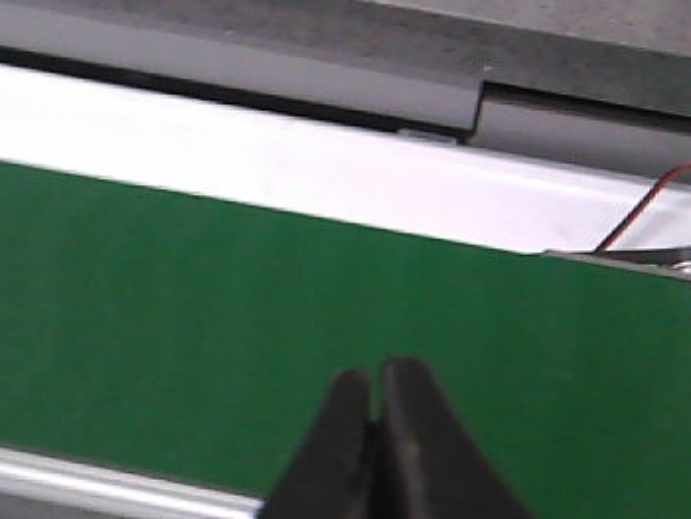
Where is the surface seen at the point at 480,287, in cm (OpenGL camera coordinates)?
(5.7, -1.2, -41.0)

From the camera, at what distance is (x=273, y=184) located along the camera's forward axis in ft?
1.877

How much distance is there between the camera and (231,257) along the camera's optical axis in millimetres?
414

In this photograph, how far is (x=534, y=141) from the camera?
611mm

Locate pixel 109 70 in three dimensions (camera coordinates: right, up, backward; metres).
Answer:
(-0.155, 0.125, -0.637)

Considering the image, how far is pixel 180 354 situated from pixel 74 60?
33.4cm

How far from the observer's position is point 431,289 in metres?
0.407

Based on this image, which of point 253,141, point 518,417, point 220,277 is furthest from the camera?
point 253,141

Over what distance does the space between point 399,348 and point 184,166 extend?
247mm

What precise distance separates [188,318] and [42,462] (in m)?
0.077

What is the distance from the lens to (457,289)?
1.340 feet

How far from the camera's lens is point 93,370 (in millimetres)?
362

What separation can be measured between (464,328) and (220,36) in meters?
0.290

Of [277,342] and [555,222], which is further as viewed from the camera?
[555,222]

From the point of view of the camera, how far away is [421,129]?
626 millimetres

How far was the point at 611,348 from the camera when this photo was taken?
1.274 ft

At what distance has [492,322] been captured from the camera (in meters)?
0.396

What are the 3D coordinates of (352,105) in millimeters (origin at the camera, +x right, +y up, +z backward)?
(4, 99, -620)

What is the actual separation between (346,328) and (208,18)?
27.5cm

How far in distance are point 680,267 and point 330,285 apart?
0.512ft

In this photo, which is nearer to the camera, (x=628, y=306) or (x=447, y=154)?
(x=628, y=306)

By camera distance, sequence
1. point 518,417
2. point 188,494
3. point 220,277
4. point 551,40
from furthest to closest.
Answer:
point 551,40
point 220,277
point 518,417
point 188,494

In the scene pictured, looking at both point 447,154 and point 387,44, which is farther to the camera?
point 447,154
